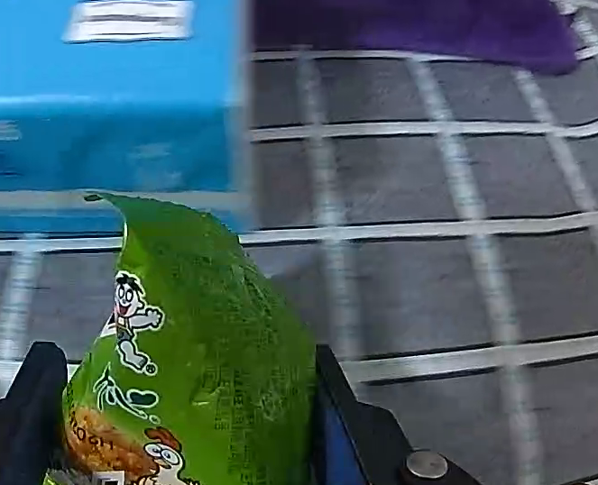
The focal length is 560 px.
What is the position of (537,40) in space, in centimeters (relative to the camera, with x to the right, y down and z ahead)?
(9.6, -7.5, 19.3)

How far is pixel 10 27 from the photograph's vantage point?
0.362ft

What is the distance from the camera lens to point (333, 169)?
0.165 metres

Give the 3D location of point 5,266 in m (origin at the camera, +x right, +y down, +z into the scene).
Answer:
(-0.081, 0.007, 0.140)

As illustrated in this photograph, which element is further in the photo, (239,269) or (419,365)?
(419,365)

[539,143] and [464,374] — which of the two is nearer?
[464,374]

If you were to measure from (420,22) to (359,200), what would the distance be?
7.8 cm

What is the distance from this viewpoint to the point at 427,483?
0.246 ft

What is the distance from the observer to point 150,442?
7.9 cm

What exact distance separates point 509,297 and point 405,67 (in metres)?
0.094

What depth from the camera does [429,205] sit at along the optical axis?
0.160 m

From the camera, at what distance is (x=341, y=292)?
0.470 feet

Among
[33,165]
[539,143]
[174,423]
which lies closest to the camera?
[174,423]

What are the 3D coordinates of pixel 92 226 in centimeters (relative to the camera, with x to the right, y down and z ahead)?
(-5.5, -0.4, 14.3)

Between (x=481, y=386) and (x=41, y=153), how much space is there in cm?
11.9

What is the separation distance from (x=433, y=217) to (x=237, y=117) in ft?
0.238

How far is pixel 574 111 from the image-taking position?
7.32 inches

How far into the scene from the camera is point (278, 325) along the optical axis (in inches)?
3.96

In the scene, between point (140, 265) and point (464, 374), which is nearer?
point (140, 265)

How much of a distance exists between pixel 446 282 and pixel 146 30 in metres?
0.098

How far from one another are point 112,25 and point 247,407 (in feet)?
0.280

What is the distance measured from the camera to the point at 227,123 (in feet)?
0.357

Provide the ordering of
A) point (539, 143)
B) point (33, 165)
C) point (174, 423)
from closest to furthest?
point (174, 423) < point (33, 165) < point (539, 143)
